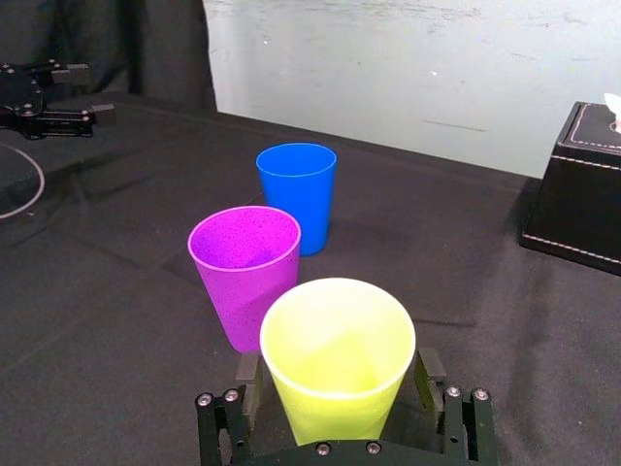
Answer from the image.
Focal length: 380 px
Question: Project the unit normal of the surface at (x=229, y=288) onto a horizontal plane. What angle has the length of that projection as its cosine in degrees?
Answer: 8

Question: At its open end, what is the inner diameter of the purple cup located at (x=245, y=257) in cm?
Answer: 6

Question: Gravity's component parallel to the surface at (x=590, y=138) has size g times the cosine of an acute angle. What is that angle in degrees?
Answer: 89

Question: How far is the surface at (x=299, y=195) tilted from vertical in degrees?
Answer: 7

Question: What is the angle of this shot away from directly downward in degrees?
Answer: 55

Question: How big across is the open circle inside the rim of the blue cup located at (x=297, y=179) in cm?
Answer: 6

